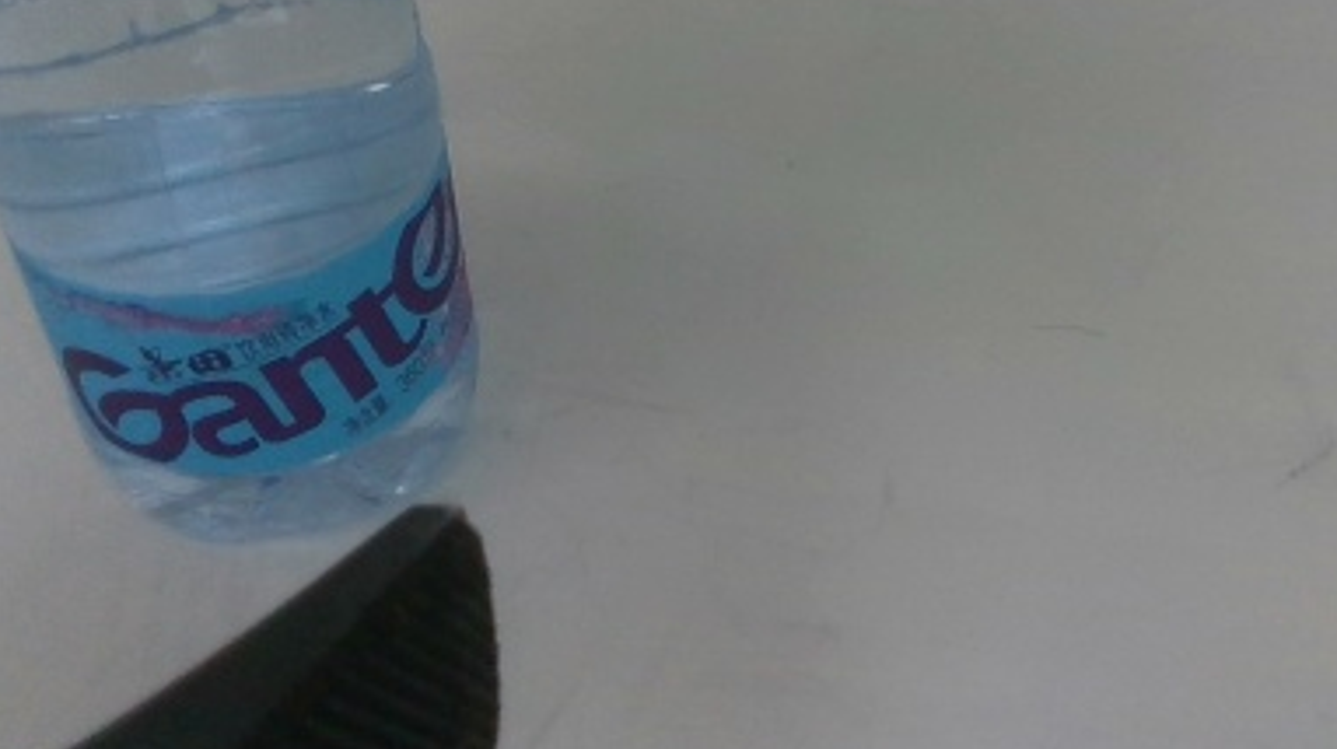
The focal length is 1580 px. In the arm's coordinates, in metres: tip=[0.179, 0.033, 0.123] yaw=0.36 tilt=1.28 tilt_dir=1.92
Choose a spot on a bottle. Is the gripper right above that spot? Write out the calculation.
Bottle: pixel (176, 8)
Where the gripper would land: below the picture
Error right in the picture ≈ -0.098 m
Error up in the picture ≈ 0.100 m
Picture right, in the arm's axes = (cos(yaw), sin(yaw)) = (cos(0.36), sin(0.36)) = (0.936, 0.352)
Picture up, in the arm's axes = (-sin(yaw), cos(yaw)) = (-0.352, 0.936)
Move = error right × picture right + error up × picture up = -0.098 × (0.936, 0.352) + 0.100 × (-0.352, 0.936) = (-0.127, 0.059) m
Goal = tip + move = (0.179, 0.033) + (-0.127, 0.059) = (0.052, 0.092) m
Distance to move = √((-0.127)² + 0.059²) = 0.140 m
Lined up (within 0.02 m)? 0.140 ≥ 0.02, so no
